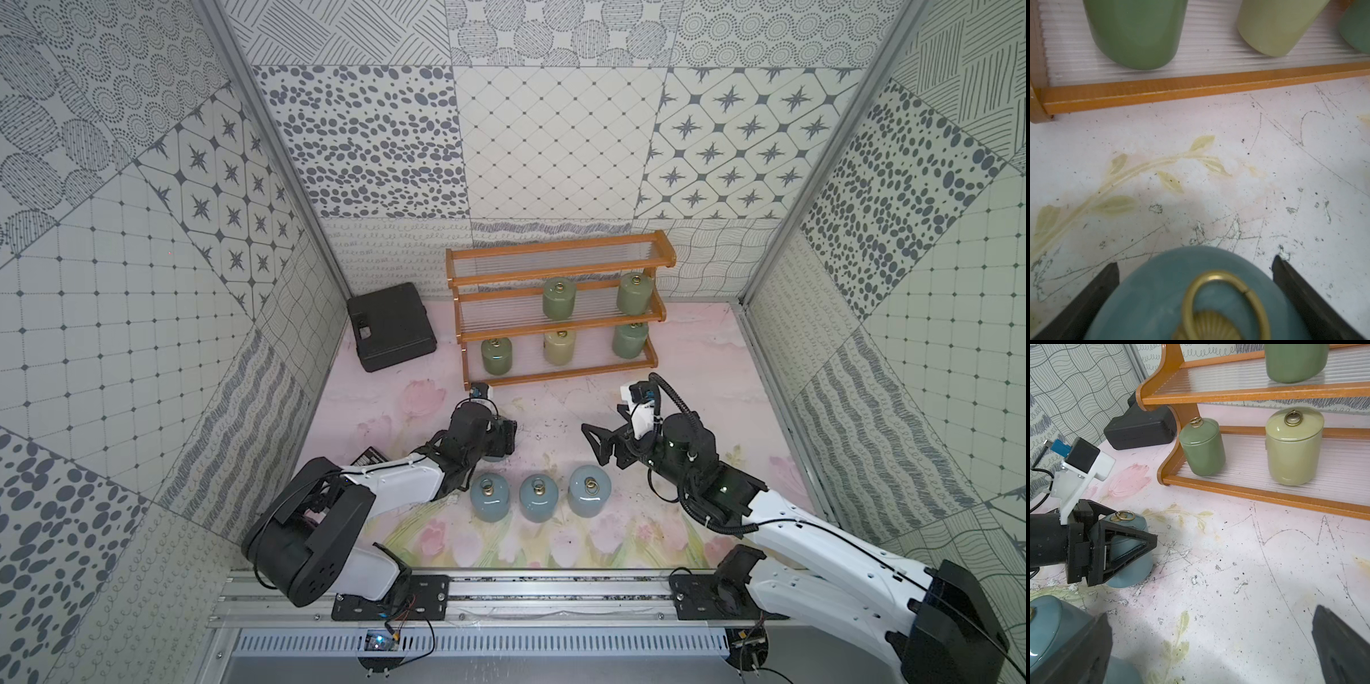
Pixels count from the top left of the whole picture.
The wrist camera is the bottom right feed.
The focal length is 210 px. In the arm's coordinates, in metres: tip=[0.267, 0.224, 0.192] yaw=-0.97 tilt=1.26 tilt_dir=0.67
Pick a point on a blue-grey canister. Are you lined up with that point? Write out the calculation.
Blue-grey canister: at (1130, 569)
Spot straight below the gripper: (1251, 683)
Gap right in the picture ~ -0.148 m
Gap up in the picture ~ 0.113 m
Picture right, in the arm's axes = (cos(yaw), sin(yaw)) = (cos(-0.97), sin(-0.97)) = (0.565, -0.825)
Picture up, in the arm's axes = (-sin(yaw), cos(yaw)) = (0.825, 0.565)
Move = gap right * picture right + gap up * picture up = -0.148 * (0.565, -0.825) + 0.113 * (0.825, 0.565) = (0.010, 0.186) m
Target = tip + move = (0.267, 0.224) + (0.010, 0.186) = (0.277, 0.410) m
Distance to move = sqrt(0.010**2 + 0.186**2) = 0.186 m
Lined up (within 0.02 m)? 0.186 >= 0.02, so no
